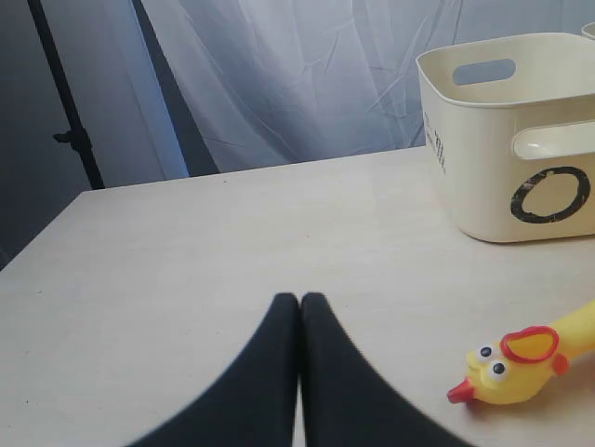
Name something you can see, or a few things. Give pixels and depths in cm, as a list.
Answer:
- dark stand pole (65, 101): 79.7 cm

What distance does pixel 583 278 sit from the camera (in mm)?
387

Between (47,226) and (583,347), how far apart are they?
65.5 centimetres

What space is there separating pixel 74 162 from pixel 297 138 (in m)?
0.522

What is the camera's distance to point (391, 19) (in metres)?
0.745

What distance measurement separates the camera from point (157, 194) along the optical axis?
69.7cm

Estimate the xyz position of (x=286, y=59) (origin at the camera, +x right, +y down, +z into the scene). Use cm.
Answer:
(-1.7, -25.5, 81.6)

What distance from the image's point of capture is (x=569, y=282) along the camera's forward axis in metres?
0.386

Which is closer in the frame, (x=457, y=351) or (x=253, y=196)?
(x=457, y=351)

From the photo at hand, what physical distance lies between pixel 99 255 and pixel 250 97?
1.493 ft

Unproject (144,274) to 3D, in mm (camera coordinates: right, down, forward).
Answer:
(-167, 79, 508)

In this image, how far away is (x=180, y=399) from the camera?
1.146 ft

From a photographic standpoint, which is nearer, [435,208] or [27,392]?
[27,392]

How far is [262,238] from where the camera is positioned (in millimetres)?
530

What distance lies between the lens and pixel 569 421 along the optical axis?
0.283 metres

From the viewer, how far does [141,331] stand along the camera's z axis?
42.4cm

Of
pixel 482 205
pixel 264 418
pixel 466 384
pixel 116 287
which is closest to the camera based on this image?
pixel 264 418

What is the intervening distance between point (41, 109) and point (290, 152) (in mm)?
554
